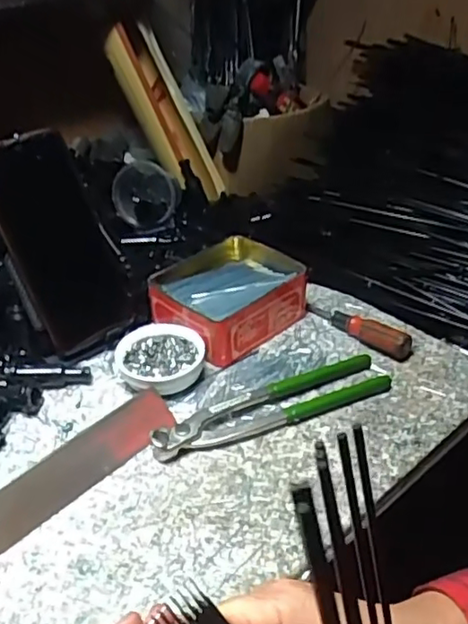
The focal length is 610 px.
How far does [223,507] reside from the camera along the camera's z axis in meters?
0.405

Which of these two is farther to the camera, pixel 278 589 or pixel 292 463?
pixel 292 463

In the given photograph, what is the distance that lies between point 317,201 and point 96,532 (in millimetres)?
418

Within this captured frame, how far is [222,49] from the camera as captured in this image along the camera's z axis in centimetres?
81.1

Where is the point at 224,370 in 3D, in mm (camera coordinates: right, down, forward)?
(-7, 56, 531)

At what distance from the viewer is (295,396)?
0.497 meters

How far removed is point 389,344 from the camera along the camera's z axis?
0.525 m

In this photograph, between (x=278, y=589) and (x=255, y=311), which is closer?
(x=278, y=589)

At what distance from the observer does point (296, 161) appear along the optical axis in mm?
734

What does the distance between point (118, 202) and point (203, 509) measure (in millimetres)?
406

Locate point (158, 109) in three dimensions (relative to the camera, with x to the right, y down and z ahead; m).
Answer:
(-0.084, -0.220, 0.748)

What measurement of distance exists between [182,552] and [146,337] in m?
0.211

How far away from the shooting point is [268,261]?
614 millimetres

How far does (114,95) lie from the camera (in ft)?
2.554

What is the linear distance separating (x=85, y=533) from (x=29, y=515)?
0.138 feet

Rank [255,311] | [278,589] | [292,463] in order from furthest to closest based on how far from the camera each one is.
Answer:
[255,311], [292,463], [278,589]

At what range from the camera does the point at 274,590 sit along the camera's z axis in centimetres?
25.8

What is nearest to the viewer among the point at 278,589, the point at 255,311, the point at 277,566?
the point at 278,589

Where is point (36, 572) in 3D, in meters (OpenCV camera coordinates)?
(-0.125, 0.167, 0.369)

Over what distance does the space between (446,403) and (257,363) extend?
6.46 inches

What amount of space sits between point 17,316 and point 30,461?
0.130 metres

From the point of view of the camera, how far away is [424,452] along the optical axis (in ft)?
1.445
